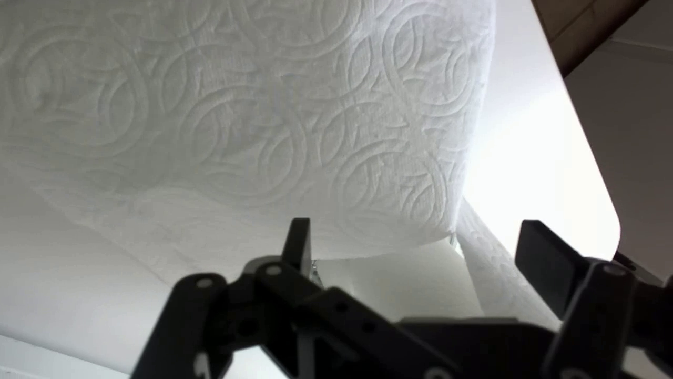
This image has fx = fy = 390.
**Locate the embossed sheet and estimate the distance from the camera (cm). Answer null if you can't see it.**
<236, 116>, 18.1 cm

